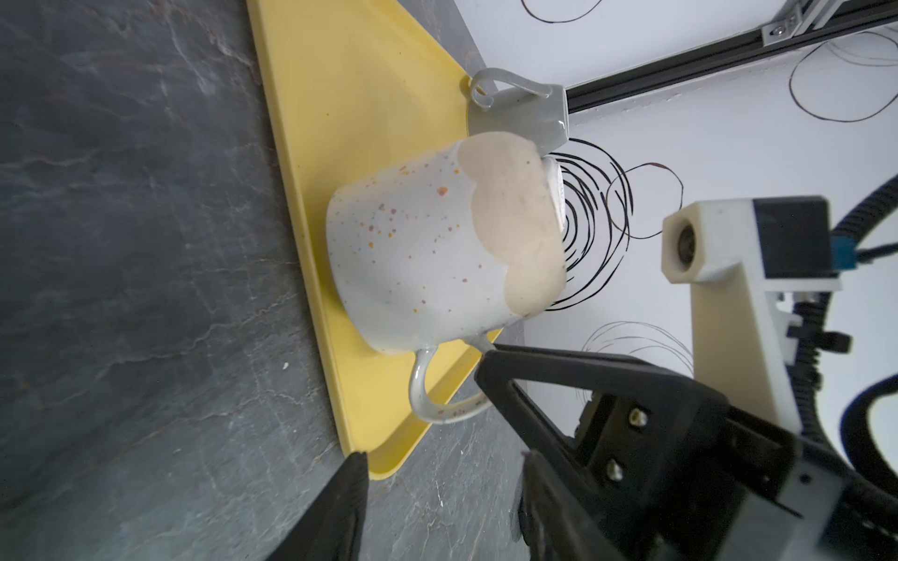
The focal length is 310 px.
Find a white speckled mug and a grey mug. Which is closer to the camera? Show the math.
White speckled mug: pixel (447, 252), depth ≈ 12.2 cm
Grey mug: pixel (528, 110), depth ≈ 33.2 cm
Compare the depths: 12.2 < 33.2
Closer: white speckled mug
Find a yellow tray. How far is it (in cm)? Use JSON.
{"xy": [363, 80], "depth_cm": 19.4}
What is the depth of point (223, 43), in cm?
12.3
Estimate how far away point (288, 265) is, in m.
0.143
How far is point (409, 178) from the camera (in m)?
0.129
